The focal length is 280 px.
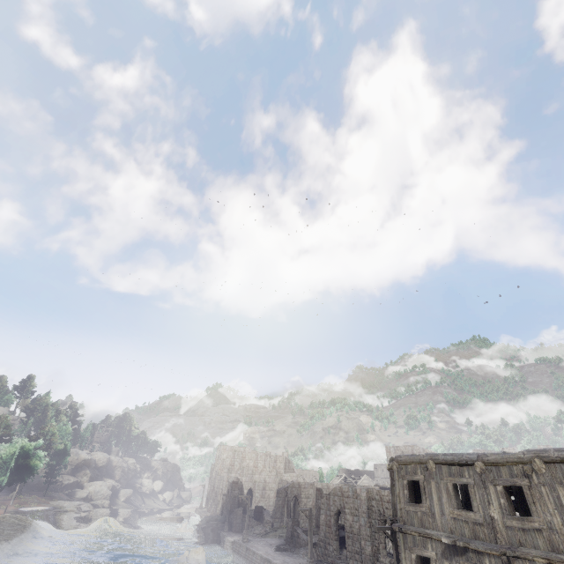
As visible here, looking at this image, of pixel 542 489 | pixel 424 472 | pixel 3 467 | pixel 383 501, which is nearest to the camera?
pixel 542 489

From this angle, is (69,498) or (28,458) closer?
(28,458)

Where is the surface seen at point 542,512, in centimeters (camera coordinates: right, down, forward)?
(908, 804, 984)

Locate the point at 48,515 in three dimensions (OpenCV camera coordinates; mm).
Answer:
(-41355, 41355, 49844)

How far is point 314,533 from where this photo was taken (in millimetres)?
37156

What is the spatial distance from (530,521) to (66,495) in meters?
93.0

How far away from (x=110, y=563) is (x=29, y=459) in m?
28.2

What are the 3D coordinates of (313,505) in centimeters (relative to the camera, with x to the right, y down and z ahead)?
(554, 3954, 4991)

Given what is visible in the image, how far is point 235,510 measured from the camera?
45.5 m

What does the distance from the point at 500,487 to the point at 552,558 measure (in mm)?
2094

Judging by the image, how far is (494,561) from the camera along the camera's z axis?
10.4 m

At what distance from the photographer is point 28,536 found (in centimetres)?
3581

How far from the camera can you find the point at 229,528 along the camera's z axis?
1818 inches

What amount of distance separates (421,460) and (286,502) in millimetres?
45861

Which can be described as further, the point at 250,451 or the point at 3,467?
the point at 250,451

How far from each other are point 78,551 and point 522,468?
163ft

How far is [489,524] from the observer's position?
1094 centimetres

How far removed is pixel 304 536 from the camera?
34469mm

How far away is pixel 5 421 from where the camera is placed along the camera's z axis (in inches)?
2359

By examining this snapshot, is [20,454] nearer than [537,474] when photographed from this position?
No

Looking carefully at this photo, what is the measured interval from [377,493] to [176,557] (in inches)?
997

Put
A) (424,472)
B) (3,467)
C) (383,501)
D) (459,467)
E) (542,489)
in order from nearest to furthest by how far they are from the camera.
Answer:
1. (542,489)
2. (459,467)
3. (424,472)
4. (383,501)
5. (3,467)

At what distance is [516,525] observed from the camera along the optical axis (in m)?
10.2
